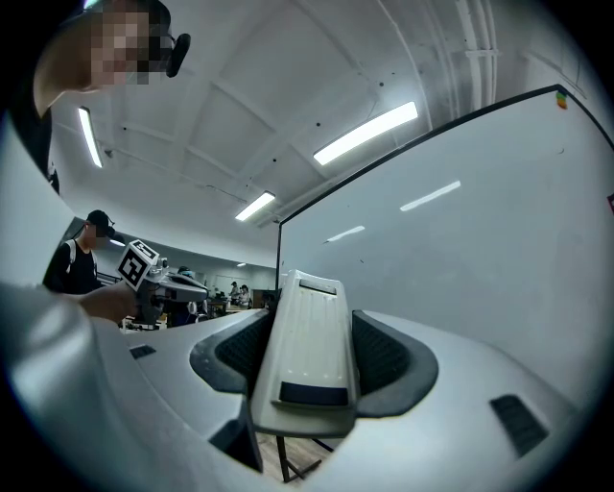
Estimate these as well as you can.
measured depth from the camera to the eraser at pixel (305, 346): 75 millimetres
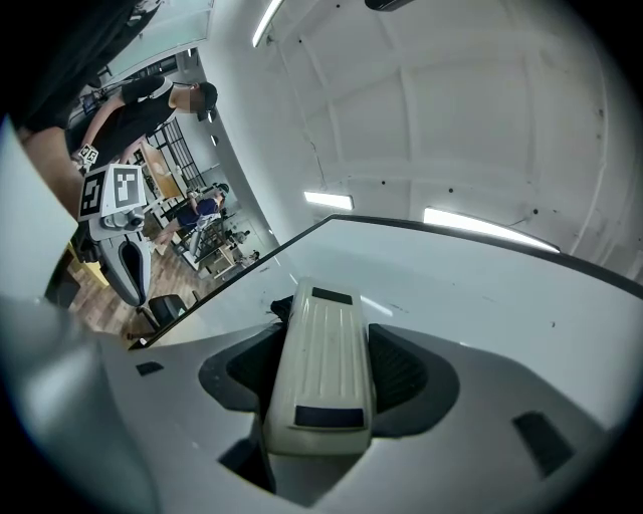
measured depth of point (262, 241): 5167 millimetres
